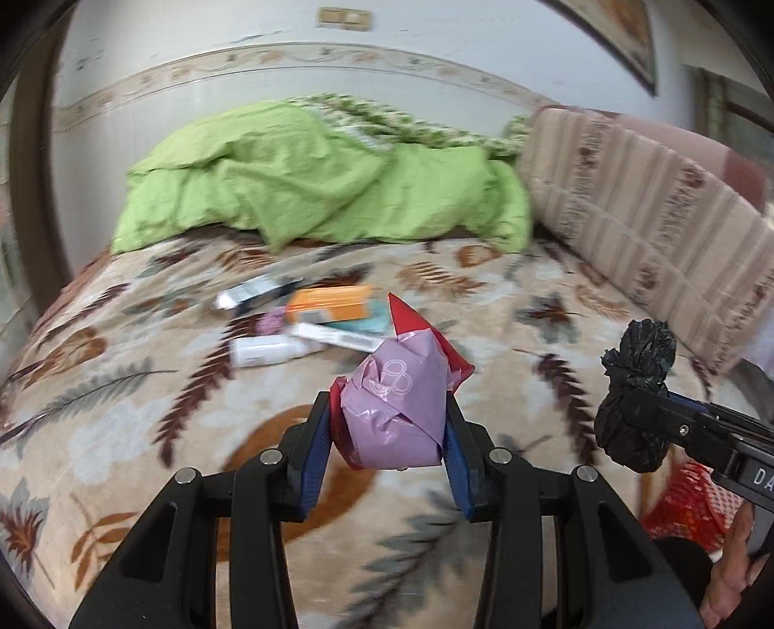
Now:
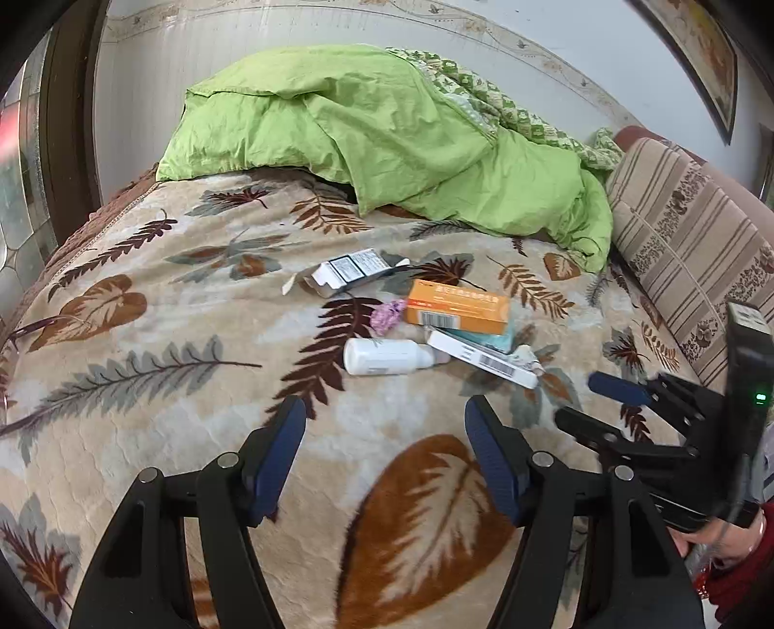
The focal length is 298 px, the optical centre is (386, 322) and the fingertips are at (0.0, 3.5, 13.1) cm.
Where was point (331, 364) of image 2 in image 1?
[224, 363]
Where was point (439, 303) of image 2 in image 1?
[312, 302]
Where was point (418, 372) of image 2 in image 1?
[295, 360]
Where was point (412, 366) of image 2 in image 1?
[284, 354]
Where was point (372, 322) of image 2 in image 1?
[258, 328]
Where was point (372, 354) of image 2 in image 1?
[247, 349]
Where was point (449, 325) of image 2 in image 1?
[325, 319]
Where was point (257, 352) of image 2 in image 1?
[176, 363]
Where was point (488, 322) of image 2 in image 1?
[353, 307]
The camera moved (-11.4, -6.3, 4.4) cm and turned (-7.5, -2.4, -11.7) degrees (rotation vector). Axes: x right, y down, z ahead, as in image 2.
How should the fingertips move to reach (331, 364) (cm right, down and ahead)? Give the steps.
In image 1: (224, 363)
Lens distortion: too large to triangulate
Depth ~ 24.7 cm
Right of the camera = (x - centre x) * depth / focal length = (331 - 386) * 24.7 / 298 = -4.6 cm
Down from the camera = (y - centre y) * depth / focal length = (364 - 322) * 24.7 / 298 = 3.5 cm
From the fingertips = (right, down, depth) - fingertips = (-4.6, 3.5, 24.7) - (0.0, 3.5, 13.1) = (-4.6, 0.0, 11.6) cm
Would closing now pinch that exact spot? no
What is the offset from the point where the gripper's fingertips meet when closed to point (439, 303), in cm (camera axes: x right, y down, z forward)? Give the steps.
In image 1: (312, 302)
Lens distortion: small
Corrected for the turn = (312, 302) rotated by (7.5, 2.4, 11.7) degrees = (333, 249)
Shift in x = 333 - 439 = -106 px
Pixels from centre = 333 - 386 = -53 px
Depth = (focal length * move right - pixels from centre * move ahead) / shift = (298 * (-11.4) - (-53) * 4.4) / (-106) = (-3397.2 - (-233.2)) / (-106) = -3164 / (-106) = 29.8 cm
Right of the camera ~ 5.5 cm
Down from the camera ~ -2.0 cm
From the fingertips = (right, down, depth) - fingertips = (5.5, -2.0, 29.8) - (0.0, 3.5, 13.1) = (5.5, -5.5, 16.7) cm
Would closing now pinch that exact spot? no
